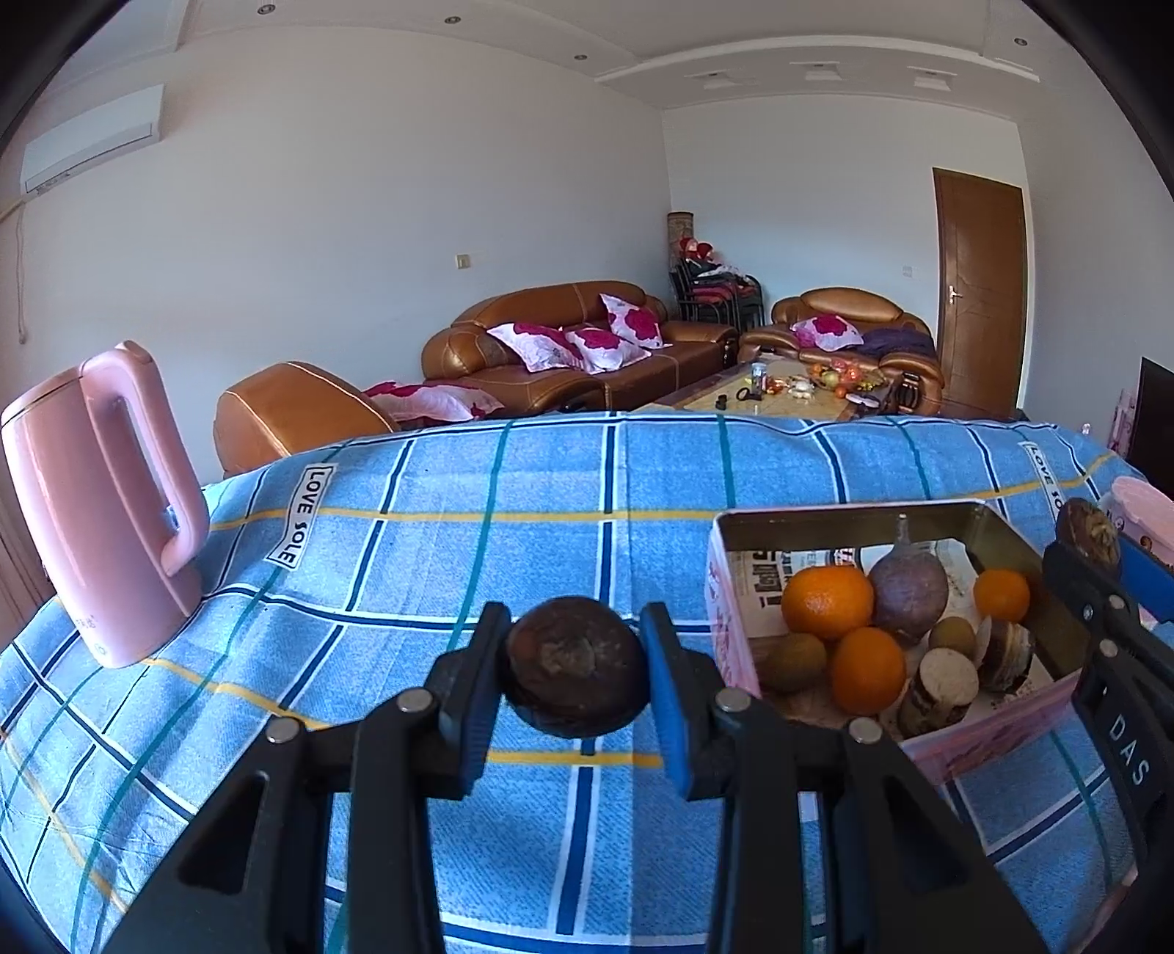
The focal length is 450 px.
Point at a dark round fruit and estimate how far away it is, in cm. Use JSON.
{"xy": [572, 660], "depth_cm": 9.8}
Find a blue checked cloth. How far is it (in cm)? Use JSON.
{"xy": [572, 846], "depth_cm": 12.5}
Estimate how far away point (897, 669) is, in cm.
14.0
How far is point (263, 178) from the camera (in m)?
1.332
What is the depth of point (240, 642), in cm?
21.6
